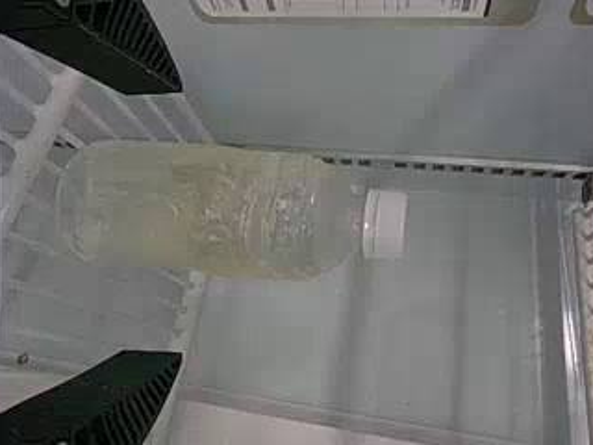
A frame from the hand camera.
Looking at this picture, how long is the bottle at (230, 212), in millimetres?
156 millimetres
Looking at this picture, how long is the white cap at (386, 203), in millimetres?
27 millimetres
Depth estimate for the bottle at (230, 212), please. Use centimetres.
16.4 centimetres
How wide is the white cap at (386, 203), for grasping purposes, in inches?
0.7 inches
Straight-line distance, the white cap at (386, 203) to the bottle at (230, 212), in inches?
2.5 inches
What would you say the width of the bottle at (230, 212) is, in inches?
2.2 inches
